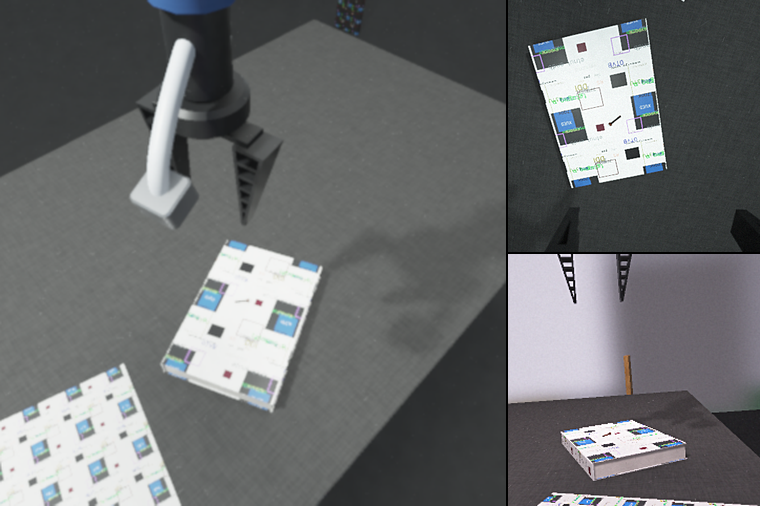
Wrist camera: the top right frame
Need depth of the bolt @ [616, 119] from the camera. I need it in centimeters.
Its depth is about 33.7 centimeters.

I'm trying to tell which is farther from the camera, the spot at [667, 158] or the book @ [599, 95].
The spot at [667, 158] is the more distant one.

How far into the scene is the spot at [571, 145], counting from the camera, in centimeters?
Close to 34.4 centimeters.

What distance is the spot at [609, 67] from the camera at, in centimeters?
The spot at [609, 67] sits about 31.1 centimeters away.

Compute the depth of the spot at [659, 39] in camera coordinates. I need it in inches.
Maybe 13.1 inches.

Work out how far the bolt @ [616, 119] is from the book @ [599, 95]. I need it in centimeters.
Around 4.1 centimeters, point to point.

